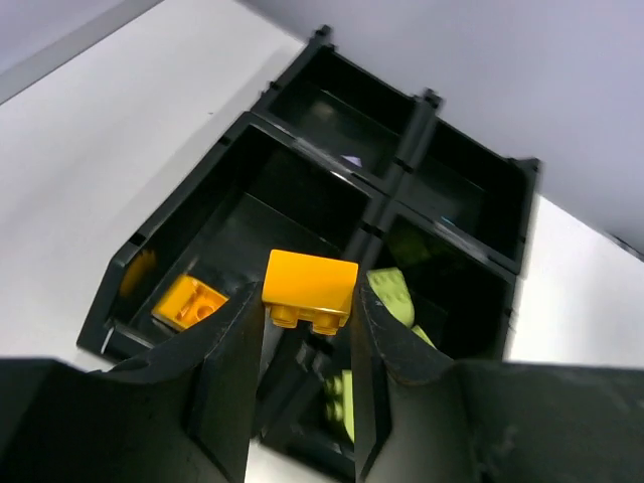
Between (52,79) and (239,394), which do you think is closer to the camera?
(239,394)

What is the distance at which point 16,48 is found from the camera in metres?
0.332

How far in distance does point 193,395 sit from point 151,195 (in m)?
0.274

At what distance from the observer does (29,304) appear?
0.818 ft

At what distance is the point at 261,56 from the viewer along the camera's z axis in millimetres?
417

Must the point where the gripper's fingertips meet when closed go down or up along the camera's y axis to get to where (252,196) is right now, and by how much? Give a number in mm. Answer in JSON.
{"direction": "up", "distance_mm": 60}

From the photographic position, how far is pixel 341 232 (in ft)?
1.063

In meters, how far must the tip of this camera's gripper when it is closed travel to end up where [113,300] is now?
0.122

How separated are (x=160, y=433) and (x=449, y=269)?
0.278m

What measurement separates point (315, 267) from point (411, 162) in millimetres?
200

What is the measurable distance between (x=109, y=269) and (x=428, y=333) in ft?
0.816

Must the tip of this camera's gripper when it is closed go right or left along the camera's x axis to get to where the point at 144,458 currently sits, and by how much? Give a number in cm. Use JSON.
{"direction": "left", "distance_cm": 2.0}

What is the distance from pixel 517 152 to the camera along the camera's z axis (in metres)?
0.495

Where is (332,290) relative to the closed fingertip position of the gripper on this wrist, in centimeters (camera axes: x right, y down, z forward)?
(1.0, -0.2, -1.5)

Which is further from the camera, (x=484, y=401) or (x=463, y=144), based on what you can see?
(x=463, y=144)

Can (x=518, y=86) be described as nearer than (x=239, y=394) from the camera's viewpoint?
No

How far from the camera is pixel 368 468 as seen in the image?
7.9cm

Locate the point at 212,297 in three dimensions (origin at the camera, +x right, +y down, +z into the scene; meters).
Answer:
(-0.071, 0.034, 0.267)

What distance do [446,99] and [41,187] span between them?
1.423 feet

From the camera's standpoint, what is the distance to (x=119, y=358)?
224mm

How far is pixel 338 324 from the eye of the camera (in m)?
0.138

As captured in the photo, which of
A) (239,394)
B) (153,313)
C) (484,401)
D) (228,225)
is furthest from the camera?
(228,225)

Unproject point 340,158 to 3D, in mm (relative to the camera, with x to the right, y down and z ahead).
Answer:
(16, -64, 285)

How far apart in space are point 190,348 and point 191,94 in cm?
33.8

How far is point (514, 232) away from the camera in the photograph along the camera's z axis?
12.80 inches

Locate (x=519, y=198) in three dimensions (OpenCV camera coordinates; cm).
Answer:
(18.1, -4.4, 35.0)

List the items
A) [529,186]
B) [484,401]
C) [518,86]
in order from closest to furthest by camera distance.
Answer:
1. [484,401]
2. [529,186]
3. [518,86]
